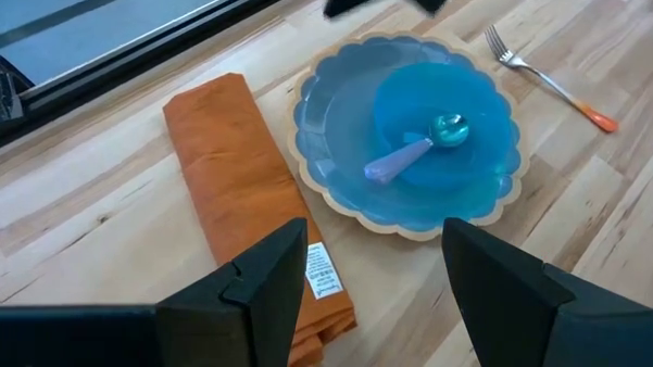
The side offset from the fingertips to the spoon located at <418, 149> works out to 0.053 m to the right.
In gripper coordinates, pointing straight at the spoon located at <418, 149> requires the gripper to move down.
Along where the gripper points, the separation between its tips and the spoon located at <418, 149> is 0.222 m.
